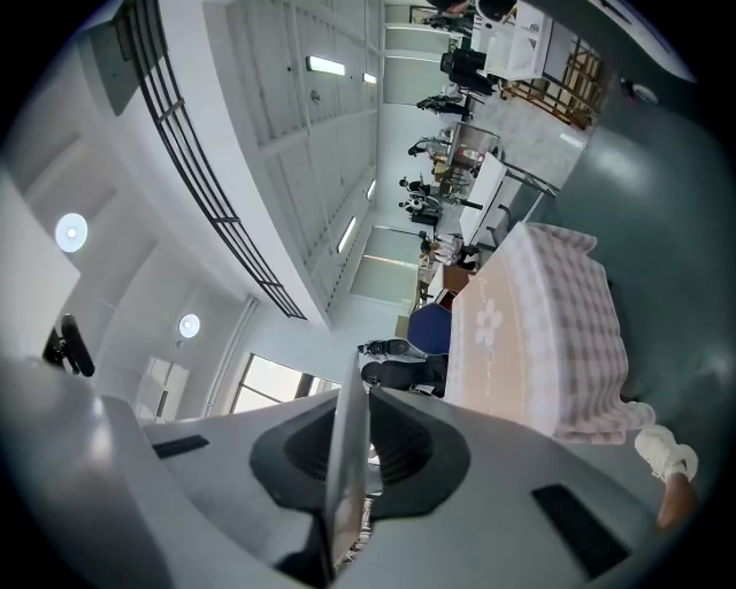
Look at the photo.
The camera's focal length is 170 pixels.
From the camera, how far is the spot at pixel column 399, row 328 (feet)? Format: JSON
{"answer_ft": 13.6}
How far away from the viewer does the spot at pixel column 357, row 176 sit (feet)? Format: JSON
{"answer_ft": 14.0}
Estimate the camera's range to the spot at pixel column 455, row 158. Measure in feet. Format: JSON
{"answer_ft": 8.0}
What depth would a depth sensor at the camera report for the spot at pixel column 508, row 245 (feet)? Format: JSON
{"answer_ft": 1.6}
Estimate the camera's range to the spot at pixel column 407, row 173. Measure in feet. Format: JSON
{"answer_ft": 15.5}
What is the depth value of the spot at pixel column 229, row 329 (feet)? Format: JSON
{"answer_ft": 12.6}
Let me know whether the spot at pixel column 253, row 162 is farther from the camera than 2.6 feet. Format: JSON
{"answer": true}
